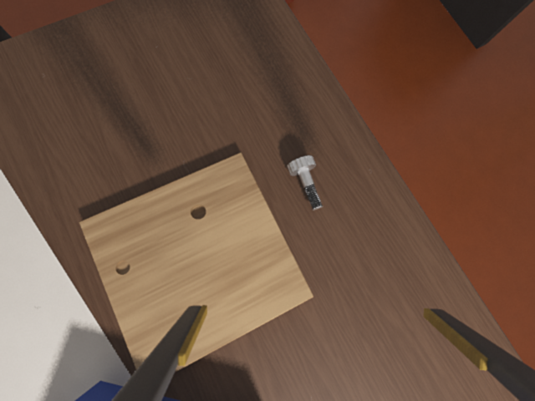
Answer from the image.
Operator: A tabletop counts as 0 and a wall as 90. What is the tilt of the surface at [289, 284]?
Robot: about 0 deg
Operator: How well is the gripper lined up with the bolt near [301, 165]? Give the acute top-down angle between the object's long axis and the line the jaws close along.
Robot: about 70 deg
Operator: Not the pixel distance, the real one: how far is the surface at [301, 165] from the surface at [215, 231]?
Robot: about 7 cm
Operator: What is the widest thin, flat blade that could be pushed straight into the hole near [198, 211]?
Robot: about 1 cm
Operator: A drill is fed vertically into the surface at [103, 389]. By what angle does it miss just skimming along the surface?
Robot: about 0 deg
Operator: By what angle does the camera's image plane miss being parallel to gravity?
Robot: about 76 deg
